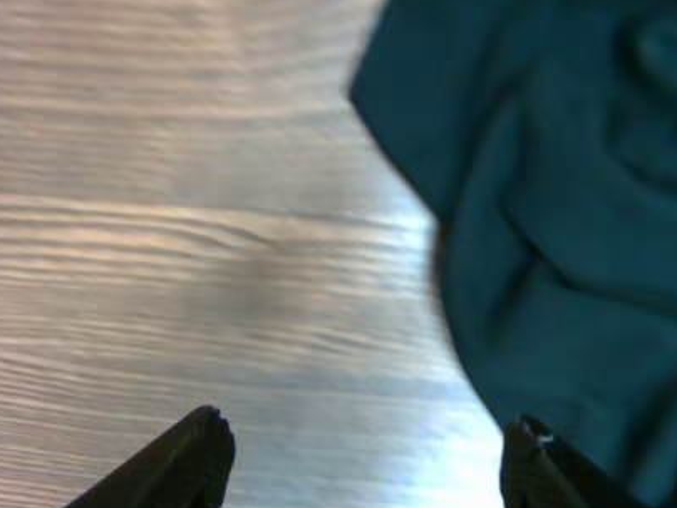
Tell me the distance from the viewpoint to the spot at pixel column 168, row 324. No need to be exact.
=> 252 mm
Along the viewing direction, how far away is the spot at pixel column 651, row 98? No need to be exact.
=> 226 mm
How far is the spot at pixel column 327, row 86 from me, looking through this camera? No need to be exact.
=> 239 mm
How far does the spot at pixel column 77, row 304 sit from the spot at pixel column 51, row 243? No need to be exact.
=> 30 mm
